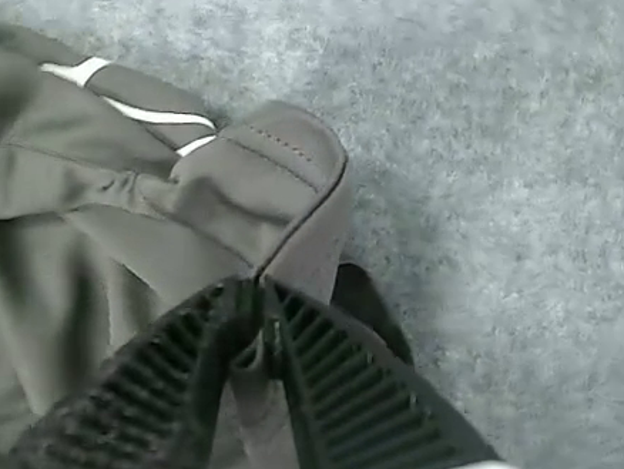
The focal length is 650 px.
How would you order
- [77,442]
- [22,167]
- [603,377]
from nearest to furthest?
[77,442], [22,167], [603,377]

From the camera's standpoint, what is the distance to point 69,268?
19.1cm

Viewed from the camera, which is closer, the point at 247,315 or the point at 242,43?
the point at 247,315

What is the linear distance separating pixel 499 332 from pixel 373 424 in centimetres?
15.9

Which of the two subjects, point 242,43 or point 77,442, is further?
point 242,43

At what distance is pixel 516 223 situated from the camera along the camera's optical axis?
233 millimetres

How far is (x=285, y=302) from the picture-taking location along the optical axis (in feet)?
0.42

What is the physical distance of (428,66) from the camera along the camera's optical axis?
0.725 feet

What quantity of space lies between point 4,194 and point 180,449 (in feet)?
0.41

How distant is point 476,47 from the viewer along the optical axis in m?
0.22

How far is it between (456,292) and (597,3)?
110mm

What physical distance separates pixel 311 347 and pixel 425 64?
0.14 metres

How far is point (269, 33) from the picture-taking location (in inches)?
8.61

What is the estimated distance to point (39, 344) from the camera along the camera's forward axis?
0.19 meters

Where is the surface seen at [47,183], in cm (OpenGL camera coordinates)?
(-7.5, 1.5, -18.1)

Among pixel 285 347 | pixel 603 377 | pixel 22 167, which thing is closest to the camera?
pixel 285 347

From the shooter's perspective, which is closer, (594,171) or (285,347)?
(285,347)

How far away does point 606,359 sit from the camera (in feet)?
0.80

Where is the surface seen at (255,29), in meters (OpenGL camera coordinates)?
(-0.019, 0.070, -0.218)

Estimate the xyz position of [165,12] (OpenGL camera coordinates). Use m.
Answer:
(-0.050, 0.076, -0.217)

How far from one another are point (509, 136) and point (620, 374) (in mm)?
98

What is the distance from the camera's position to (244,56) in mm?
220

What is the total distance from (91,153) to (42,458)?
0.365ft
